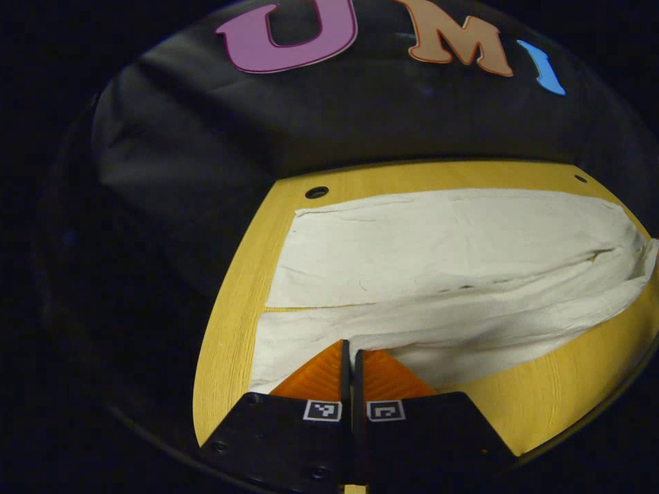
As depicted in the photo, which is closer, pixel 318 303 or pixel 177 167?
pixel 318 303

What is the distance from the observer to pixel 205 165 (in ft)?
1.475

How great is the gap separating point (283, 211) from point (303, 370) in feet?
1.123

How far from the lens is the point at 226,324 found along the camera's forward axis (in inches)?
8.97

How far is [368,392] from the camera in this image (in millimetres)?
78

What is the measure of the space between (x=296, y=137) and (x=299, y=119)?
4.9cm

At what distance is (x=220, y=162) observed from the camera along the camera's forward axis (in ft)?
1.508

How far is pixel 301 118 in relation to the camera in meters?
0.400

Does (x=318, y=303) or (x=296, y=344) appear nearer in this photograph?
(x=296, y=344)

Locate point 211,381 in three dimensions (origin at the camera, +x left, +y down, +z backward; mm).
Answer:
(135, 162, -170)

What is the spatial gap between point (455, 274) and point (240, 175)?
0.513 metres

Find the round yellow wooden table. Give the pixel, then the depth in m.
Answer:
[230, 329], 0.221 m

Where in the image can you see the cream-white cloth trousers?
[457,275]

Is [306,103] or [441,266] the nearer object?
[441,266]

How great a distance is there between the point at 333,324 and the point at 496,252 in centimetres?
21.3

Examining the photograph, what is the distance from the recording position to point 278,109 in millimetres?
382

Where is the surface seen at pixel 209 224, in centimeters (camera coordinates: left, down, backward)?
(31.8, -6.7, -51.8)

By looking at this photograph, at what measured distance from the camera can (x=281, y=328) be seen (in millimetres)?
203

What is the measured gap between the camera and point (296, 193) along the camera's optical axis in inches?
17.54
